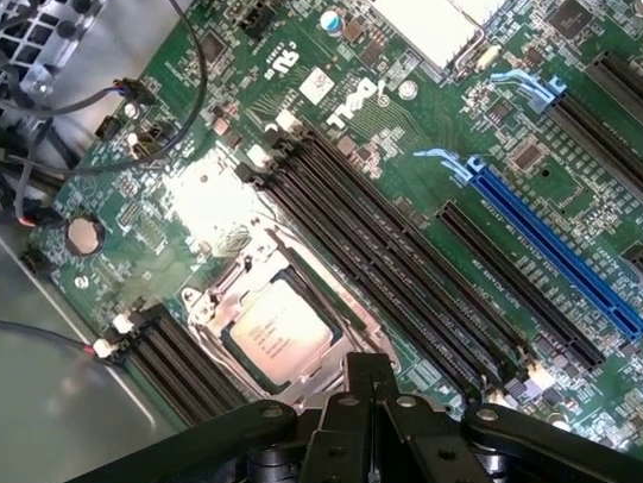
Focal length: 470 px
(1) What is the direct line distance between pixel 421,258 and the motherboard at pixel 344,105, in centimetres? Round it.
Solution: Approximately 8 cm
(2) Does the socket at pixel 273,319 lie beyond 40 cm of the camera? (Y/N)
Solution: N
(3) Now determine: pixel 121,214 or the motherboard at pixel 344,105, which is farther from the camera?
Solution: Pixel 121,214
